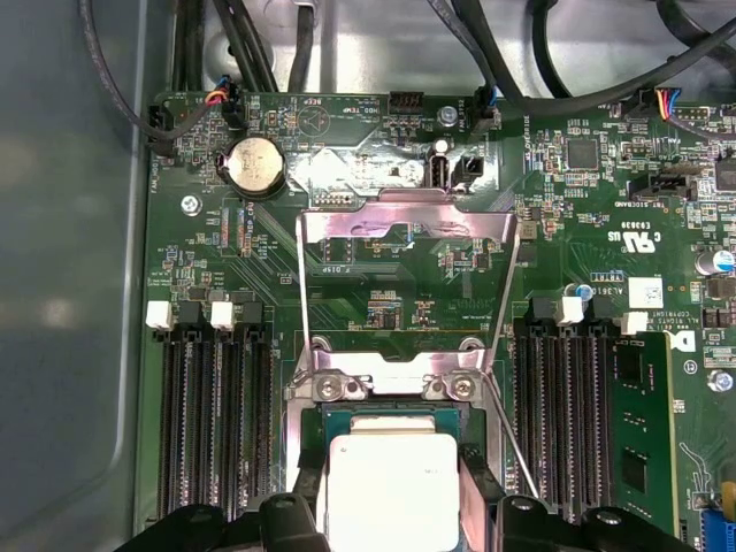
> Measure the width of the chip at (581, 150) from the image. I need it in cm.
1.2 cm
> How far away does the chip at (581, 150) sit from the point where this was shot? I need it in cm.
17.3 cm
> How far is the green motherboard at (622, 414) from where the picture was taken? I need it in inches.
6.0 in
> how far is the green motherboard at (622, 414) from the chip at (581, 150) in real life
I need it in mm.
97 mm
